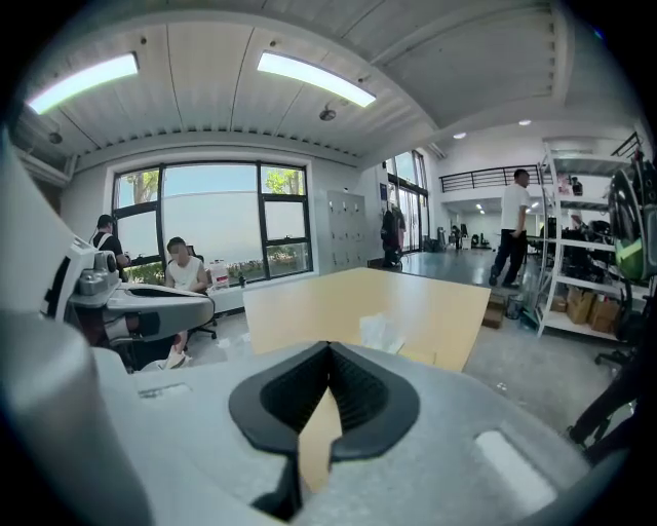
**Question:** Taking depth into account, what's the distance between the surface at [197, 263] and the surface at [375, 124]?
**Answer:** It comes to 3.03m.

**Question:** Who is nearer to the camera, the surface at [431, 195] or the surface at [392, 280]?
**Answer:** The surface at [392, 280] is the nearer one.

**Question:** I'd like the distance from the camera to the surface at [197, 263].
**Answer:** 1.37m from the camera.

